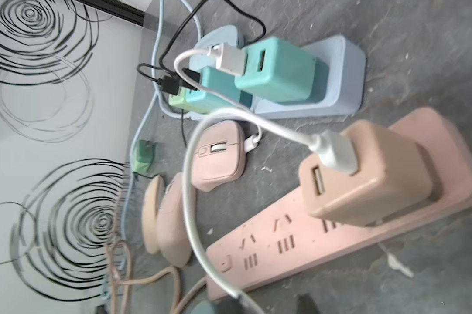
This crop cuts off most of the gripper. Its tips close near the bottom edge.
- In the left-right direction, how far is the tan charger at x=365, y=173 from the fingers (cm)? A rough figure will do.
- The arm's lateral step to align the jaws with the tan charger at x=365, y=173 is 3 cm to the right.
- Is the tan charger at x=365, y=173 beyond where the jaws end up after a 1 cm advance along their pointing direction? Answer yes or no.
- yes
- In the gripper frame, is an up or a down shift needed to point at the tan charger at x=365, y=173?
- In the tool frame, pointing straight at the tan charger at x=365, y=173 requires the gripper to move up.
